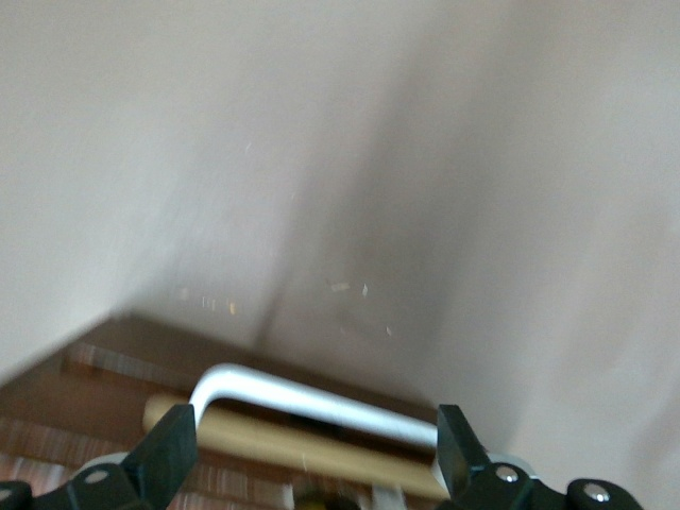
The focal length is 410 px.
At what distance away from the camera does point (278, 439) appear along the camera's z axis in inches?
8.53

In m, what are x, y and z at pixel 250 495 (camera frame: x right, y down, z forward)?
(-0.042, 0.107, 0.184)

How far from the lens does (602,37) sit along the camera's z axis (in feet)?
1.364

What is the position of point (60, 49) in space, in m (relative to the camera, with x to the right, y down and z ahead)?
(-0.226, -0.167, 0.325)

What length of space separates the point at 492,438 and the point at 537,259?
0.194 m

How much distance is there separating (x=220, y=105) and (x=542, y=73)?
1.027 ft

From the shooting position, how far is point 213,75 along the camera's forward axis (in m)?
0.349

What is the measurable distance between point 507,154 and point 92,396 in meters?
0.394

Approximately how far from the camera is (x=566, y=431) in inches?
17.79

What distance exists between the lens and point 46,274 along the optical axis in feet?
1.117

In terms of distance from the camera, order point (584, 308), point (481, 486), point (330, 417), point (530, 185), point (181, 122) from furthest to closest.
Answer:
1. point (584, 308)
2. point (530, 185)
3. point (181, 122)
4. point (330, 417)
5. point (481, 486)

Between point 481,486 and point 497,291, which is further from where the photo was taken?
point 497,291

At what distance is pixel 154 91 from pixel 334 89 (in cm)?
15.3

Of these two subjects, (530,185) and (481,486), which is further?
(530,185)

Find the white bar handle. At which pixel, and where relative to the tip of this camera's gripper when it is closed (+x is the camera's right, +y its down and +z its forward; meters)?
(319, 402), offset (-0.004, 0.022, 0.079)

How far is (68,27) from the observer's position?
0.325 meters

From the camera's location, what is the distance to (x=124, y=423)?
0.659ft

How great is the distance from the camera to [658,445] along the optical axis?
18.86 inches
